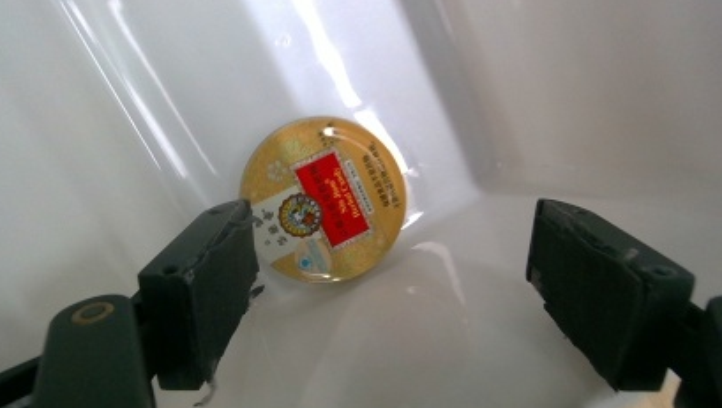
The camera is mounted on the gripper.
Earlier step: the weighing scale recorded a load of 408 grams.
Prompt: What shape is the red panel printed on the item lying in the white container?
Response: The red panel is rectangular.

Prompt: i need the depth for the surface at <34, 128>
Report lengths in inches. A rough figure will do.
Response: Looks like 6 inches.

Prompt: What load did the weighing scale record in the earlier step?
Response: The scale recorded a load of 408 grams.

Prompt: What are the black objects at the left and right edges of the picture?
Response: They are the fingers of a gripper.

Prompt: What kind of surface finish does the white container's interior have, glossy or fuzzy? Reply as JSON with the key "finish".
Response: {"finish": "glossy"}

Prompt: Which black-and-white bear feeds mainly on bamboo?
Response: The giant panda

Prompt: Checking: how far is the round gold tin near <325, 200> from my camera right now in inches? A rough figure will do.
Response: Depth: 7 inches.

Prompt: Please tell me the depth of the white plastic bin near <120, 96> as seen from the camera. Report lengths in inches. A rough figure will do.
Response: Approximately 6 inches.

